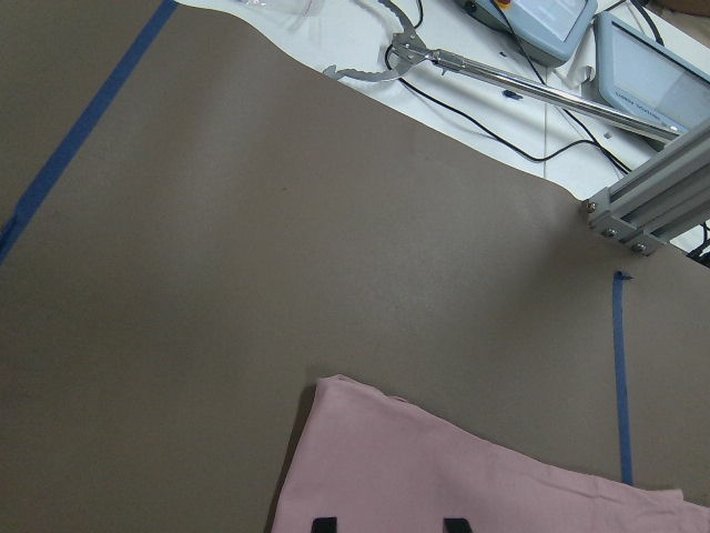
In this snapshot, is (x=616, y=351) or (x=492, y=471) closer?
(x=492, y=471)

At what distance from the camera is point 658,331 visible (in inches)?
16.51

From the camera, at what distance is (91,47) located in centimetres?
32.7

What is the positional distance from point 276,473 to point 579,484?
0.643ft

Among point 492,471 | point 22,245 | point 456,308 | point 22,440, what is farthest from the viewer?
point 456,308

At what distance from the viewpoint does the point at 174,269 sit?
0.286 meters

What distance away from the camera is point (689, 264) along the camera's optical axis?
0.476 meters

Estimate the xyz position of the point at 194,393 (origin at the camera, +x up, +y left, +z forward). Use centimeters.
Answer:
(-6.3, 8.2, 26.2)

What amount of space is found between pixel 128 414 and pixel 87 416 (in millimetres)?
18

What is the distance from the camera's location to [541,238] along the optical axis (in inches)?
16.27

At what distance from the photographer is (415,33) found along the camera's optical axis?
61.9cm

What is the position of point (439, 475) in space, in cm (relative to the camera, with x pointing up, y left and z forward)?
(-11.7, -4.8, 29.4)

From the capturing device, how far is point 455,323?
34.5cm

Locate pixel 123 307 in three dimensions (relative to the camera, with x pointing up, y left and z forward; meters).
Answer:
(-0.019, 0.120, 0.267)

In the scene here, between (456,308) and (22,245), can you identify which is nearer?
(22,245)

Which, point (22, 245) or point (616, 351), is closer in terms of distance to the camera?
point (22, 245)

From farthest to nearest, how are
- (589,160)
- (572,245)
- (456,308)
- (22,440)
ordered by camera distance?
(589,160)
(572,245)
(456,308)
(22,440)

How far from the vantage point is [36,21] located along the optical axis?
31.9 centimetres

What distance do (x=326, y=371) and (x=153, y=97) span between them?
205mm

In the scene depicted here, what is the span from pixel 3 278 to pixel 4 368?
45 millimetres

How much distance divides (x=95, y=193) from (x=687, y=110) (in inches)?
32.81

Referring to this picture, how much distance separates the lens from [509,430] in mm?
325

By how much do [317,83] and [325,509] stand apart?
0.960 feet
